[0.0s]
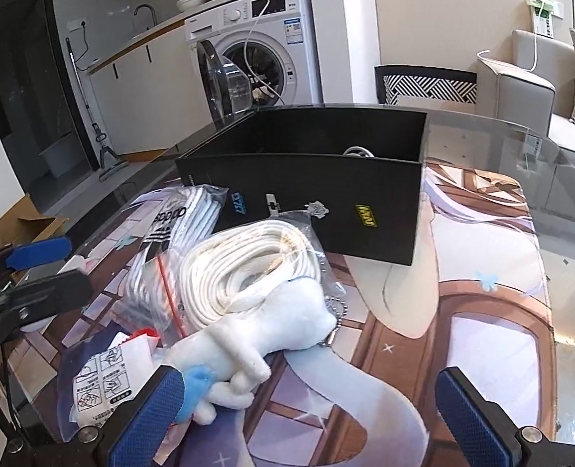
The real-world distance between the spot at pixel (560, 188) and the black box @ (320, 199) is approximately 32 cm.
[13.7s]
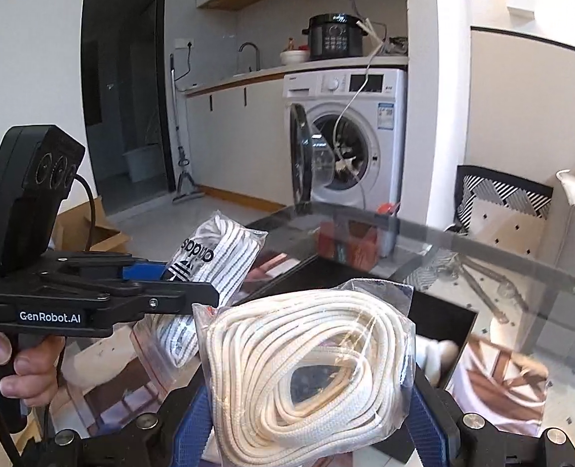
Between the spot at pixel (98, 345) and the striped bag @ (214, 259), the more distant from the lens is the spot at pixel (98, 345).
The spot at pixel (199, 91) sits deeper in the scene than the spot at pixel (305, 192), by 96 cm.
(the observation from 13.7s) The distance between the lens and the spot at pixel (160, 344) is 17 cm.
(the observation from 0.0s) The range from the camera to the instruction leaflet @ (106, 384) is 11 cm.
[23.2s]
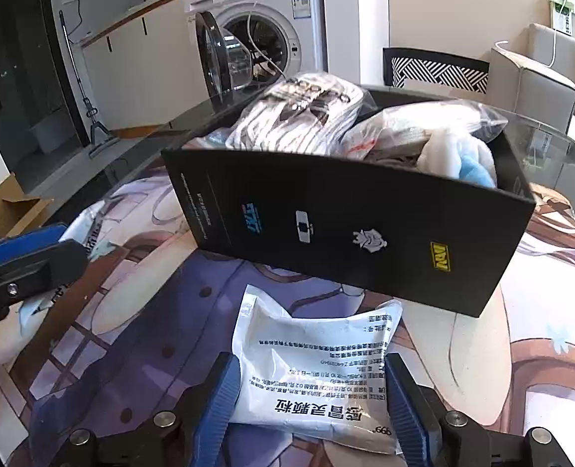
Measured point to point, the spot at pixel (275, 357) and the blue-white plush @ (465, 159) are 12 cm apart.
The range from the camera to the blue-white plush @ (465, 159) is 11 cm.
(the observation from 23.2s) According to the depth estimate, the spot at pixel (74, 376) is 14 cm from the camera.
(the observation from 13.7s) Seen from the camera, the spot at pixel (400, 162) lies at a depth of 118 cm.
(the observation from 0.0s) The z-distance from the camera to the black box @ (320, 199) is 19 cm.
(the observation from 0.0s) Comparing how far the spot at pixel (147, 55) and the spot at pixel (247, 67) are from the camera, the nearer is the spot at pixel (247, 67).
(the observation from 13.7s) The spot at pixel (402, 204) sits 123 cm from the camera.
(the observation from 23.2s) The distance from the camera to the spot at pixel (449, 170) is 11 cm.
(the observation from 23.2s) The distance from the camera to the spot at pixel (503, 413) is 9 cm.
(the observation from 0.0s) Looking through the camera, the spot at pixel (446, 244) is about 20 cm away.
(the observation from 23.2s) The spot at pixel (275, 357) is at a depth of 12 cm.
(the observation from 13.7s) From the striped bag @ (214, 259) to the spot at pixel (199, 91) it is 227 cm.
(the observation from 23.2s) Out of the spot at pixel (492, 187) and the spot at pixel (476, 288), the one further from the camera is the spot at pixel (476, 288).
